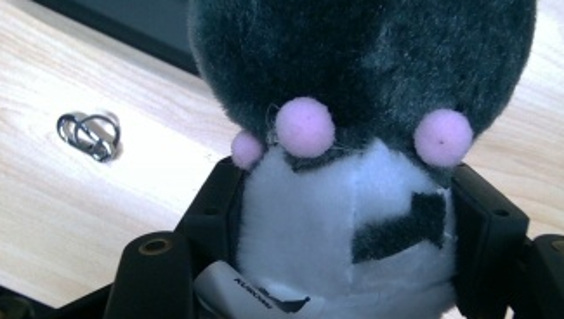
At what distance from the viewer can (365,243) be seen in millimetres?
69

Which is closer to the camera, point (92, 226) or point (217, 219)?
point (217, 219)

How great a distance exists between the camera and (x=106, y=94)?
293 mm

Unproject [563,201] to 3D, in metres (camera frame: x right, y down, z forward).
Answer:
(0.214, 0.032, 0.271)

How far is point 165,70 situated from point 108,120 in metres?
0.058

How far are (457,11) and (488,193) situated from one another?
4.1cm

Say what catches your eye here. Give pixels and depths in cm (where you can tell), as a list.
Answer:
- small metal ring clasp [91, 136]
- small plush toy [356, 134]: 6.8 cm

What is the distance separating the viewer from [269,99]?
0.242 feet

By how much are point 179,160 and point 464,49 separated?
25.8cm

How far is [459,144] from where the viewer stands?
0.064 meters

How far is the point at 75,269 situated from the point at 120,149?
0.363ft

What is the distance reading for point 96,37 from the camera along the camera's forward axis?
287mm

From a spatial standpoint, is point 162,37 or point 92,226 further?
point 92,226

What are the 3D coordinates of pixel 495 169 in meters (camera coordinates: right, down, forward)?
(0.160, 0.007, 0.272)

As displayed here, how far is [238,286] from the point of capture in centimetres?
6.9

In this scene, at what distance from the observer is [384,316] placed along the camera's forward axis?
74mm

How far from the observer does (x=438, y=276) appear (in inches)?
3.02
